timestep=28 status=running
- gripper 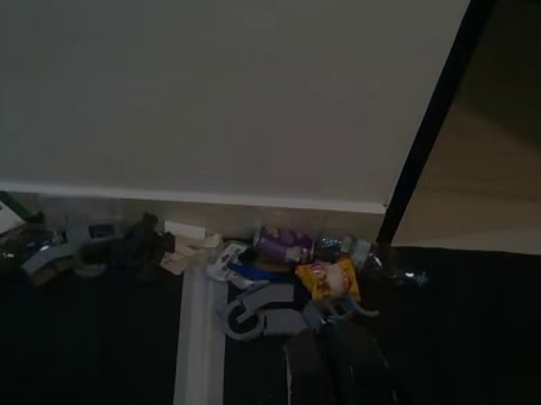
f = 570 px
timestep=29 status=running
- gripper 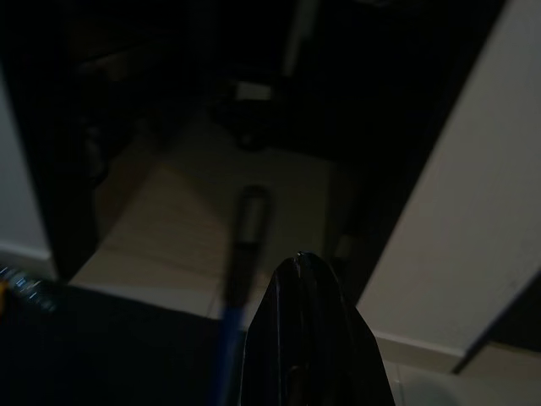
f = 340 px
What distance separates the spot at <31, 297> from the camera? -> around 63.7 centimetres
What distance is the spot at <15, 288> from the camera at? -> around 63.1 centimetres
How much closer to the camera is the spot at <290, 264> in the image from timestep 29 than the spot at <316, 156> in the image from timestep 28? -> 48.6 centimetres
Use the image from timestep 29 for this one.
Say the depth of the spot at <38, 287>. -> around 65.0 centimetres
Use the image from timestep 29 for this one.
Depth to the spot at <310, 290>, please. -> around 8.2 centimetres
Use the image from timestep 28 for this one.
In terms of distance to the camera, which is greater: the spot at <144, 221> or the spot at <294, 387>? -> the spot at <144, 221>
